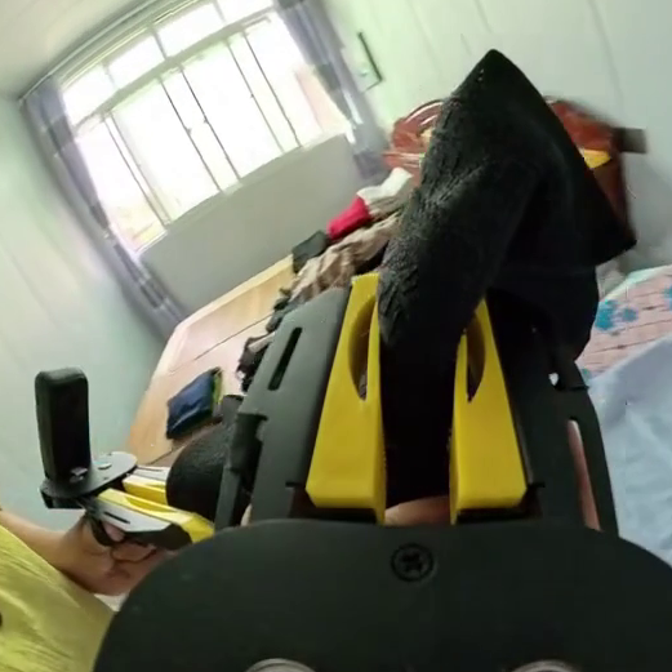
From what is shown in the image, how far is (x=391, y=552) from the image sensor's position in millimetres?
50

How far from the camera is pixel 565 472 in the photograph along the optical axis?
5.8cm

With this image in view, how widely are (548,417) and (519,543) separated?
3.1cm

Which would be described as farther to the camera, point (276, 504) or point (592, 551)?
point (276, 504)

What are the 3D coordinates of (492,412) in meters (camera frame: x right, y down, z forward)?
(0.033, 0.017, 0.071)

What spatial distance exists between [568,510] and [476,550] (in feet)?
0.070

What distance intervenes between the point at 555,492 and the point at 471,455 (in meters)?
0.018

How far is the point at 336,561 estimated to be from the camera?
0.051 m

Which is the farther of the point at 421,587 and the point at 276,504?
the point at 276,504

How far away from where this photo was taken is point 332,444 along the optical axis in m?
0.073

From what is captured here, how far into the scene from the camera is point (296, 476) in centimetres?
7.0

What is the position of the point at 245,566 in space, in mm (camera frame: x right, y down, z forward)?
(-16, 37, 52)

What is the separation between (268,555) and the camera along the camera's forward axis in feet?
0.174

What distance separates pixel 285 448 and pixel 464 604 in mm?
45

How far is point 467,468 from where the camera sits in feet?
0.210

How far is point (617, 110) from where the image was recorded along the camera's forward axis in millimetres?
701

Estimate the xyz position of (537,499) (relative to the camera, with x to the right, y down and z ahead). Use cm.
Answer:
(3.6, 3.2, 5.7)

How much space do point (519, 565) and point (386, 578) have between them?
0.79 inches

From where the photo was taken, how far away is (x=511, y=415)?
2.75 inches

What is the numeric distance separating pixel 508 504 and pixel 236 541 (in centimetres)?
4.9
